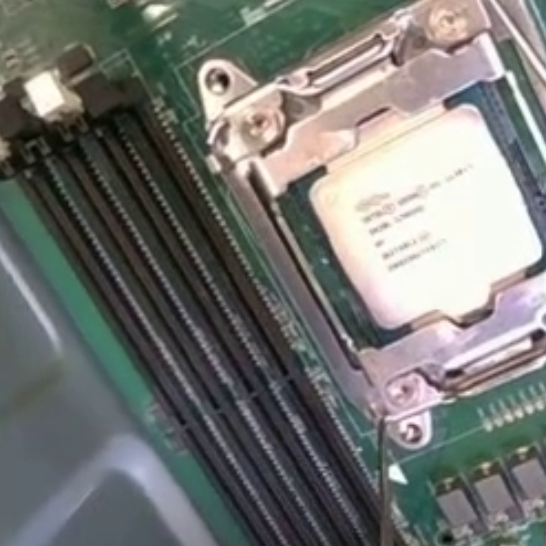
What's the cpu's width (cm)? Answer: A gripper closing on the cpu needs an opening of about 4.3 centimeters.
